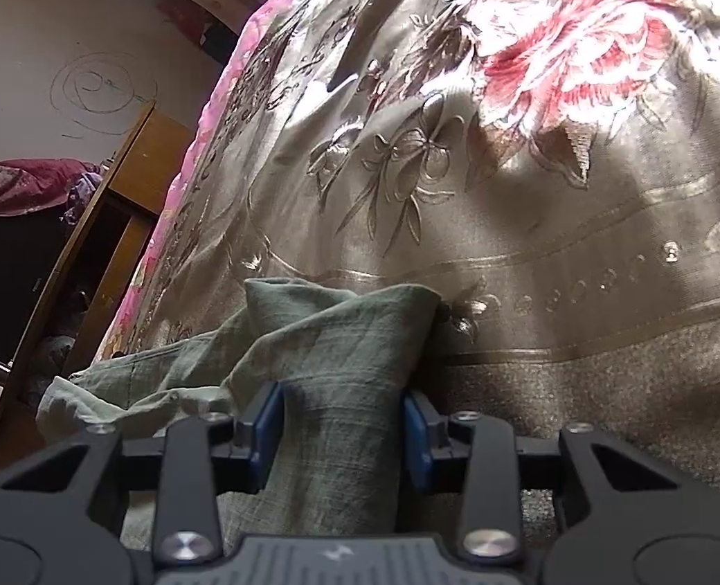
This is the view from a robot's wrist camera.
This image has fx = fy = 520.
(1) Next, the distance between the wooden cabinet at column 94, row 250 and the pant fabric at column 336, row 361.
Solution: 144cm
(2) From where this photo was taken, how far away is the surface at column 376, row 472?
Solution: 13cm
(3) How far off is the surface at column 41, row 139 from the surface at column 85, row 142?
Solution: 19cm
(4) How much more depth does the wooden cabinet at column 94, row 250 have than the pant fabric at column 336, row 361?
Solution: 121cm
(5) For the log: distance between the surface at column 631, row 370 and the surface at column 44, row 326?
Solution: 144cm
(6) How far is the surface at column 44, row 326 from me, looking through this camera?
Solution: 121cm
(7) From the camera's viewpoint, is the surface at column 366, row 373 closer in than the surface at column 631, row 370? (yes/no)
Solution: No
